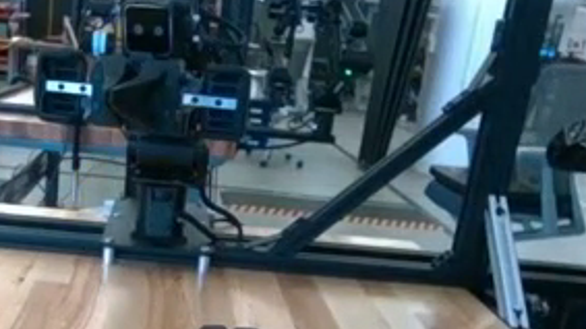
Where along the depth axis is pixel (187, 127), counting from the camera?
From the lens, pixel (187, 127) is about 60.2 cm away.

Which is the far one, pixel (154, 272) or pixel (3, 187)?
Checking pixel (154, 272) against pixel (3, 187), the farther from the camera turns out to be pixel (3, 187).

Let me know the depth of pixel (464, 238).
From where the picture was taken, pixel (464, 238) is about 83.1 cm away.

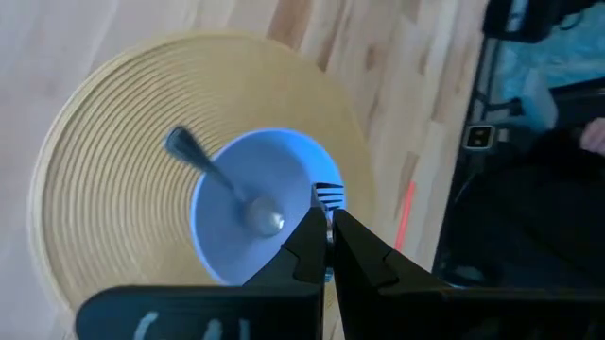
Where along the depth axis is pixel (381, 83), counting from the camera?
From the lens, pixel (381, 83) is about 45.6 cm away.

Which is the far one, pixel (281, 161) or pixel (402, 247)?
Checking pixel (281, 161) against pixel (402, 247), the farther from the camera turns out to be pixel (402, 247).

Let me know the depth of pixel (243, 43).
From where the picture was taken, pixel (243, 43) is about 33.8 cm away.

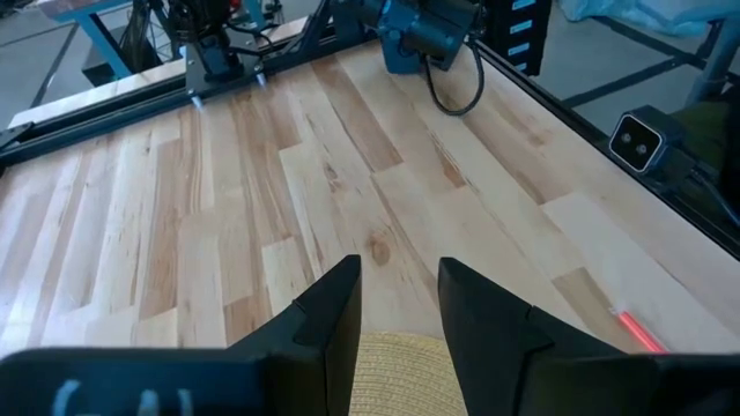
Where along the depth axis is pixel (169, 128), counting from the camera?
From the lens, pixel (169, 128) is about 57.9 cm away.

Which is the far one, pixel (648, 377) or pixel (581, 175)?
Checking pixel (648, 377) against pixel (581, 175), the farther from the camera turns out to be pixel (581, 175).

Let me know the depth of pixel (427, 28).
From where the picture was taken, pixel (427, 28) is about 41.2 cm away.

